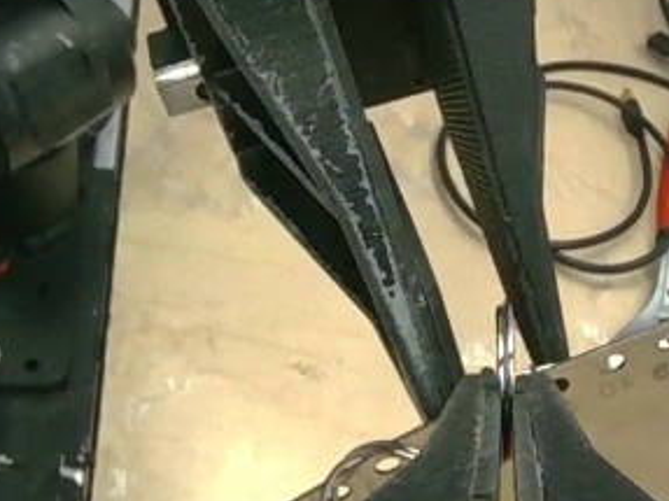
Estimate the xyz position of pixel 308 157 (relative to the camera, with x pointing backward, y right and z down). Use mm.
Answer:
(-155, -3, -14)

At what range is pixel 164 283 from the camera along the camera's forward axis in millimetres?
529

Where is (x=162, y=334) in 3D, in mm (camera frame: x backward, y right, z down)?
(-512, -80, 39)

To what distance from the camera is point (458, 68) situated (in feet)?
0.508

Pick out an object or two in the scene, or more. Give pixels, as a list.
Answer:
- small split ring [504, 339]

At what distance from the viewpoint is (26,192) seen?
483mm

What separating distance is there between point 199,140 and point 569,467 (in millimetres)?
501

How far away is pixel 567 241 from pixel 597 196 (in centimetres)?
4.3

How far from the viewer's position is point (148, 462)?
1.554 ft

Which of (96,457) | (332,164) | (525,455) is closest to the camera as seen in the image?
(525,455)

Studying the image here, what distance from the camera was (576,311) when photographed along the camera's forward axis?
54.6 cm

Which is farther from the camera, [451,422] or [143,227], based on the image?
[143,227]

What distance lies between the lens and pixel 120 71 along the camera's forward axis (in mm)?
447

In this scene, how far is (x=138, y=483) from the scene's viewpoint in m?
0.467

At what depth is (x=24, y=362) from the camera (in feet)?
1.593

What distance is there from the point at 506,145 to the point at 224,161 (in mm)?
431

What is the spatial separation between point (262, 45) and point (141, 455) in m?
0.353

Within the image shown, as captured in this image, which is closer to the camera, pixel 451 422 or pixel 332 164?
pixel 451 422
